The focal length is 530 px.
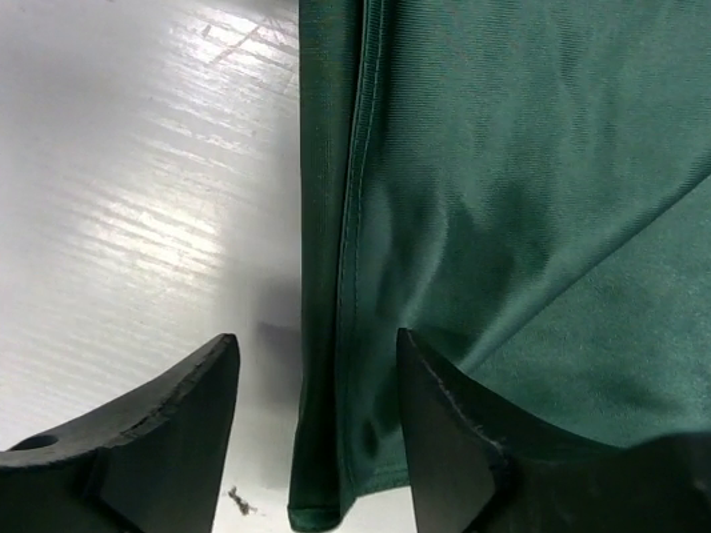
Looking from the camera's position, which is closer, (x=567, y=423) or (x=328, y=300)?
(x=328, y=300)

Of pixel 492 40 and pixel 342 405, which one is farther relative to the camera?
pixel 342 405

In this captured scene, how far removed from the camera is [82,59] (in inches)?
5.60

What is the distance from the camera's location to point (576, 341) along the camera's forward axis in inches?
6.80

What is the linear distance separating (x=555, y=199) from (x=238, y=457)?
0.133m

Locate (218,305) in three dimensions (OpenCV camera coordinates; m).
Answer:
(-0.043, 0.012, 0.164)

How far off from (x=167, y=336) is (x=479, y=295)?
99 mm

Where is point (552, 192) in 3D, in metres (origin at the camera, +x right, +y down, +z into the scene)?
(0.058, -0.022, 0.158)

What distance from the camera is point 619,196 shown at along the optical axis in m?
0.162

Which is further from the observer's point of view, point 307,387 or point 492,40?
point 307,387

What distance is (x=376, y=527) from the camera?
0.190 meters

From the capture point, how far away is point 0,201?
15.0cm

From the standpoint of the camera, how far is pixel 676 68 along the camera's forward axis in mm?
155

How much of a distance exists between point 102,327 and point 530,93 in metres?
0.147

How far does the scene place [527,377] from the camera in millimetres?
175

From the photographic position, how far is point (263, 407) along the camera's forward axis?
0.572ft

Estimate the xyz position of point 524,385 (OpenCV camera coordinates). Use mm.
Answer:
(56, 40, 175)

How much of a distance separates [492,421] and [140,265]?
4.63 inches

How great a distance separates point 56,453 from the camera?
65 mm

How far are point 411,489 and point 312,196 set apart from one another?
84 millimetres

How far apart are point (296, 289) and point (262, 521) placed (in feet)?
0.290
